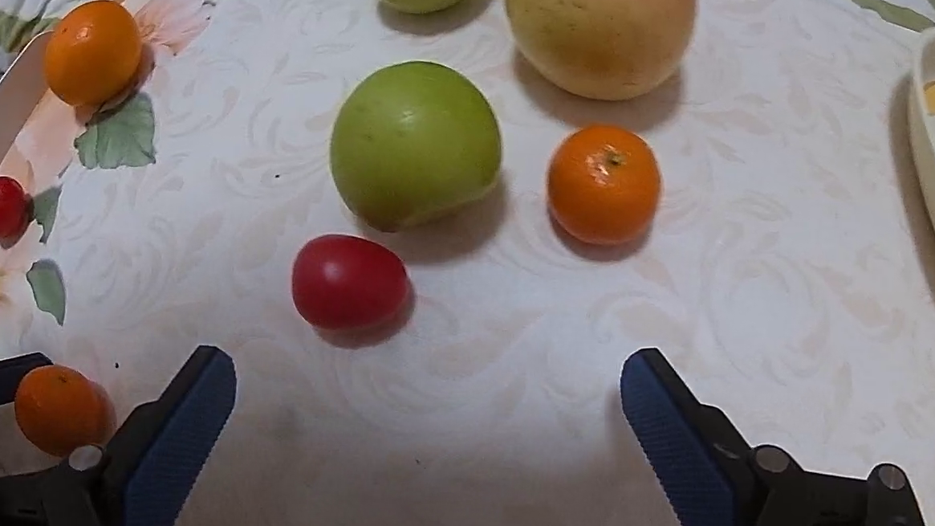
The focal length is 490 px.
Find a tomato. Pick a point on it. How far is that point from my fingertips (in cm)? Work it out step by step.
Where the fingertips would meet: pixel (428, 354), depth ≈ 12.9 cm
Tomato: pixel (350, 283), depth ≈ 13.8 cm
Ahead = object depth - fingertip depth = 13.8 - 12.9 = 0.9 cm
Right of the fingertips ≈ -2.2 cm
Down from the fingertips ≈ -1.8 cm
Distance = √(ahead² + right² + down²) = √(0.9² + (-2.2)² + (-1.8)²) = 3.0 cm
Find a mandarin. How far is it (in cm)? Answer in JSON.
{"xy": [603, 185], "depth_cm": 13.5}
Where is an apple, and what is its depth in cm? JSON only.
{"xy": [414, 146], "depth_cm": 12.9}
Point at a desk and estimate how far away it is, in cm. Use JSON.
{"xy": [505, 474], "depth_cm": 12.8}
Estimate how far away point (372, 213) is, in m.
0.142
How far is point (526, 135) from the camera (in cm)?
17.8
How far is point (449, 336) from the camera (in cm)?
14.9
